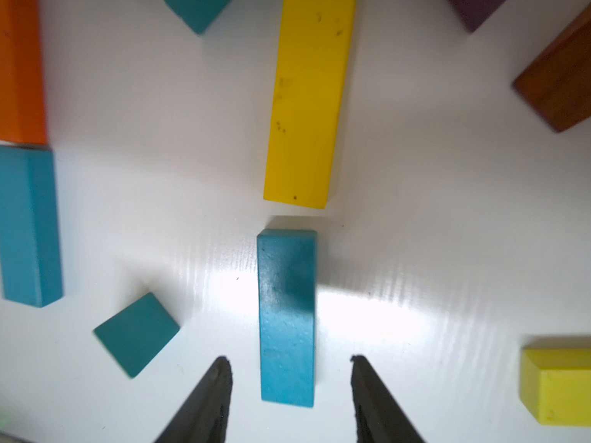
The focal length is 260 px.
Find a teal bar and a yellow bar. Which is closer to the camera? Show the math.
Teal bar: at (21, 168), depth ≈ 14.6 cm
Yellow bar: at (316, 20), depth ≈ 10.9 cm
Depths: 10.9 < 14.6
Closer: yellow bar
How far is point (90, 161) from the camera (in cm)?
15.0
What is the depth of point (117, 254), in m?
0.157
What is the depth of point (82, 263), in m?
0.162
